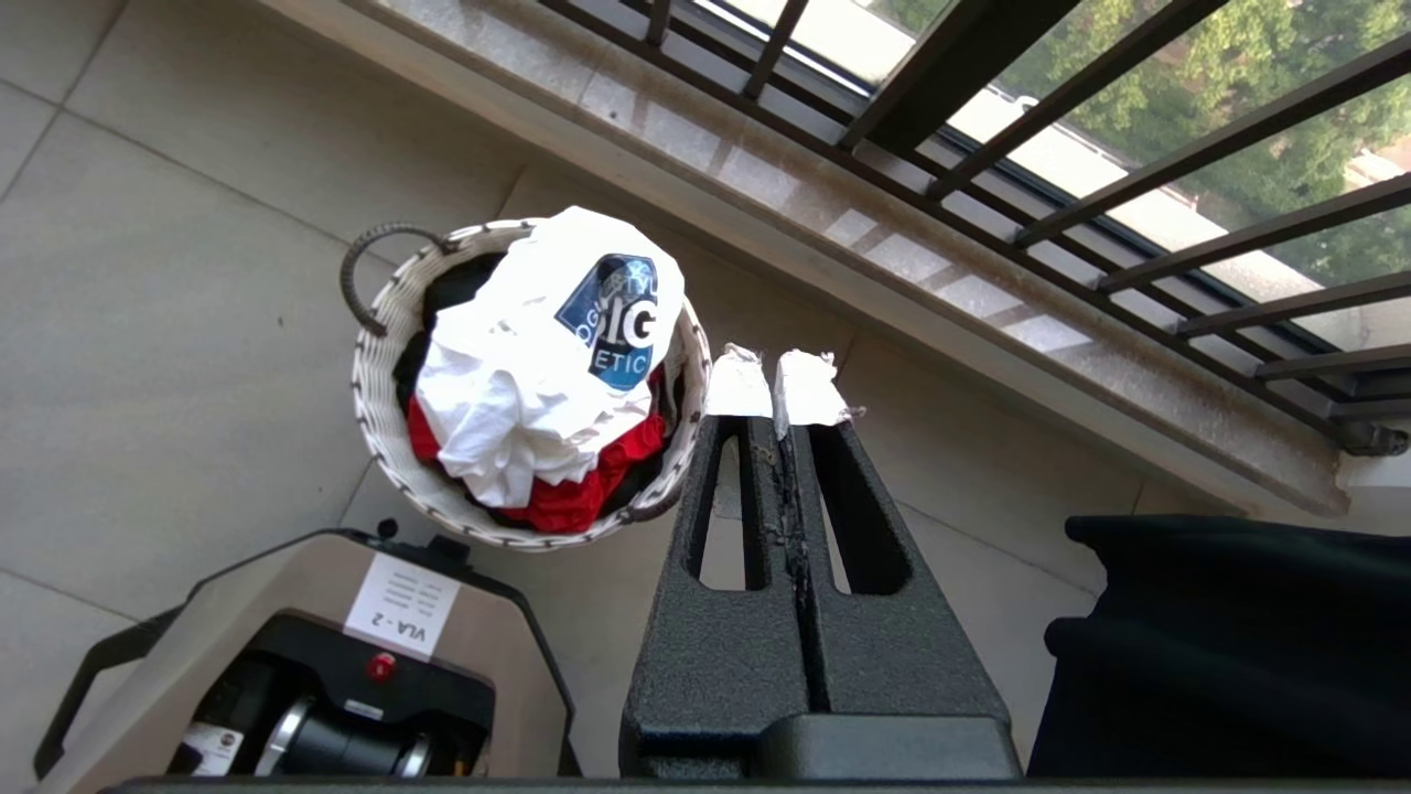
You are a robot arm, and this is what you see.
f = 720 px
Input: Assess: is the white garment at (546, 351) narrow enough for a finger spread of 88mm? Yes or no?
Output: no
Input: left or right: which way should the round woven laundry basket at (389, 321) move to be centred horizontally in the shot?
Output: right
